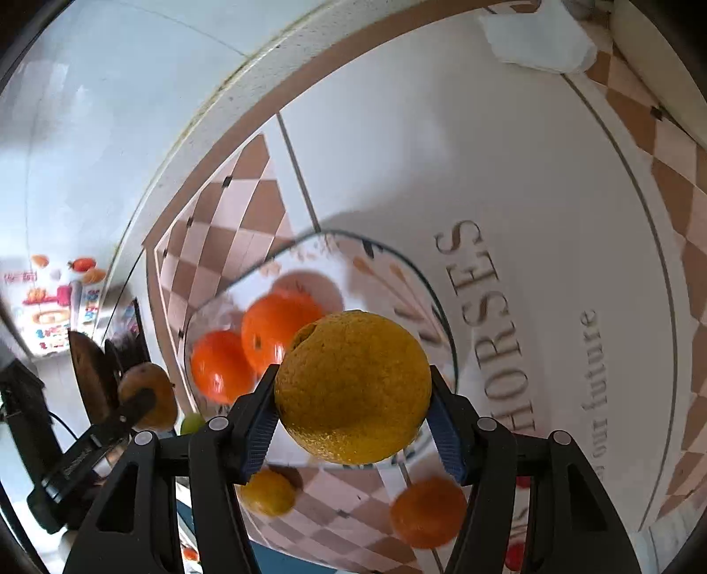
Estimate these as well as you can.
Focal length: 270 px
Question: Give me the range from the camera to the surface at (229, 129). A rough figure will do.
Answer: 234 mm

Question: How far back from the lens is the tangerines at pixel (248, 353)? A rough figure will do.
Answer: 163 mm

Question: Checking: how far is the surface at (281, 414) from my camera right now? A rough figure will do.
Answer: 92 mm

